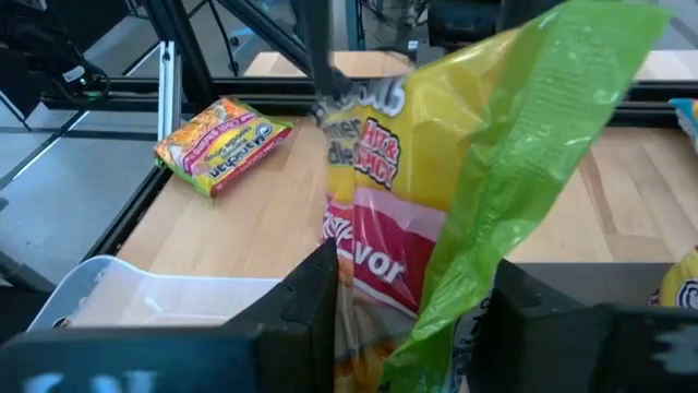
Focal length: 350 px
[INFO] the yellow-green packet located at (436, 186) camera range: 8 centimeters.
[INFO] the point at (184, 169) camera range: 40 centimeters.
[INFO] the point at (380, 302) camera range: 8 centimeters.
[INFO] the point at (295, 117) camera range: 49 centimeters.
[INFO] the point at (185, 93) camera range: 49 centimeters.
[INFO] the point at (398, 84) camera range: 8 centimeters.
